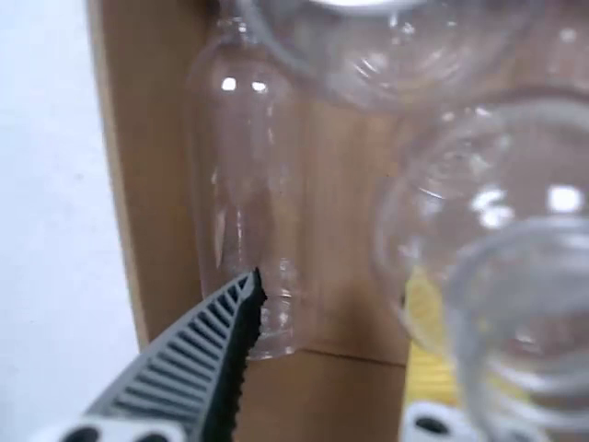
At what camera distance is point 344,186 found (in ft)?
0.538

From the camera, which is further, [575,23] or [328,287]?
[328,287]

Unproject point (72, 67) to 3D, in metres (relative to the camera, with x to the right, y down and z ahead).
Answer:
(-0.092, -0.065, 0.172)

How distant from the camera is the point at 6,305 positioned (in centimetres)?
22.9

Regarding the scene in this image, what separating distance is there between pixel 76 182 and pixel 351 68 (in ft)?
0.432

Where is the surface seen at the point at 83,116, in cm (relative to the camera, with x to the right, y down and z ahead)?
(-9.1, -4.6, 17.8)

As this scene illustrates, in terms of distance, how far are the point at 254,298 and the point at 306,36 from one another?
95 millimetres

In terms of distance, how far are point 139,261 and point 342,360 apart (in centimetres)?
9.9

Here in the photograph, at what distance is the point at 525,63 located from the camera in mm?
138

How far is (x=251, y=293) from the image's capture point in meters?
0.120

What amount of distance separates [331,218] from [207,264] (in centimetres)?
5.7

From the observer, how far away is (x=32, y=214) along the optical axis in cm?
20.3

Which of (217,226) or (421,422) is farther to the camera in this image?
(217,226)

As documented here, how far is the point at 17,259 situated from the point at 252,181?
0.138 m

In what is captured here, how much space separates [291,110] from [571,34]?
0.308 ft

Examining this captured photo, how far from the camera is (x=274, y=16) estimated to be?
0.495 feet

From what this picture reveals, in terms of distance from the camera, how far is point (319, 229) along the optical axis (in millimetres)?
172

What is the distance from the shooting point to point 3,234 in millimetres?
213

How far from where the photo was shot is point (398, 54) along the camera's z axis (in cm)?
14.5

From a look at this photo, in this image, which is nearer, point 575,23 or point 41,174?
point 575,23

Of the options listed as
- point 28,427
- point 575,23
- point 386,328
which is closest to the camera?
point 575,23

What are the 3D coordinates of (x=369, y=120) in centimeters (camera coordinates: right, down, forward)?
(2.7, -3.9, 15.4)

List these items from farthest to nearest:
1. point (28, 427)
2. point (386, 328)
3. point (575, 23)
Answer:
point (28, 427) → point (386, 328) → point (575, 23)
